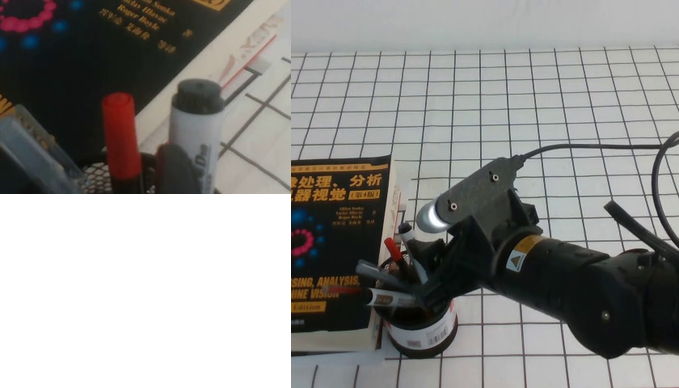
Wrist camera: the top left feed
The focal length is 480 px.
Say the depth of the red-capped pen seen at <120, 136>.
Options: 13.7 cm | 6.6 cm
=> 13.7 cm
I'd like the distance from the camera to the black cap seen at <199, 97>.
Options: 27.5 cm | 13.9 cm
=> 13.9 cm
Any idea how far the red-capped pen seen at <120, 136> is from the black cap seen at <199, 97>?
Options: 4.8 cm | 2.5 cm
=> 2.5 cm
